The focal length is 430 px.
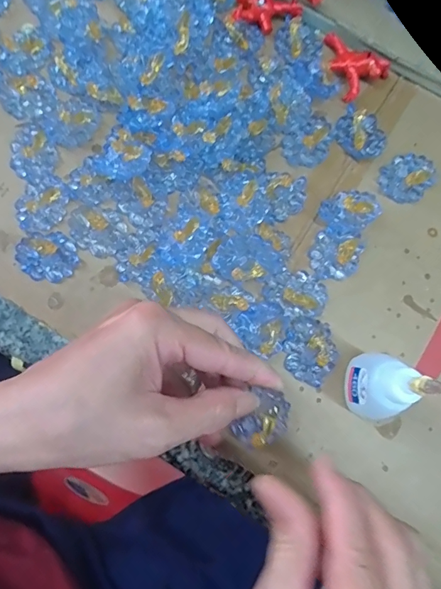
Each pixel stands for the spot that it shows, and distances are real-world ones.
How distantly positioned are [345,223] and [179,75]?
0.147m

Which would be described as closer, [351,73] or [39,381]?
[39,381]

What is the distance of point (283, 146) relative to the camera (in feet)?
0.948

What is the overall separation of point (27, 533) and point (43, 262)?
0.735 feet

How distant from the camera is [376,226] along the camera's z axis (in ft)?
0.916

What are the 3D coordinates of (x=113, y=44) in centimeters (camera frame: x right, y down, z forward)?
(-7.5, -17.4, 30.3)

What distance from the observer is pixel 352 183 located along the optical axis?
286 mm

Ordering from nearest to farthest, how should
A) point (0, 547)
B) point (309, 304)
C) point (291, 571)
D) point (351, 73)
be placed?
point (291, 571)
point (309, 304)
point (351, 73)
point (0, 547)

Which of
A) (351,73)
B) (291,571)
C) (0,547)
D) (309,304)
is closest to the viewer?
(291,571)

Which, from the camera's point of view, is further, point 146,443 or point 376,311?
point 376,311

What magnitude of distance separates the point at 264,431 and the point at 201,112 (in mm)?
196

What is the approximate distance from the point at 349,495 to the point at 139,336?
11.2 cm

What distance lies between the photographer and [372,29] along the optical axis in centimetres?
29.3

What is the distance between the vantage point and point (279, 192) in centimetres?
27.5

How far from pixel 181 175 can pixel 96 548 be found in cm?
32.2

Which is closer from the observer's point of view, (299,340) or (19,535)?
(299,340)

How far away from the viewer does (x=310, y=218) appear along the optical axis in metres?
0.280

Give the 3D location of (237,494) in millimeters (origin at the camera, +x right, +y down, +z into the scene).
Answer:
(10, 118, 255)

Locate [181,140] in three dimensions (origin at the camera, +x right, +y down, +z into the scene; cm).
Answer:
(-2.5, -9.8, 27.6)

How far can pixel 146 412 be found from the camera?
0.594 feet

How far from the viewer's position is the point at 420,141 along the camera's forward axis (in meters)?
0.293

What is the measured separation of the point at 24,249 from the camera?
10.64 inches

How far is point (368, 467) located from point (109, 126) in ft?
0.881
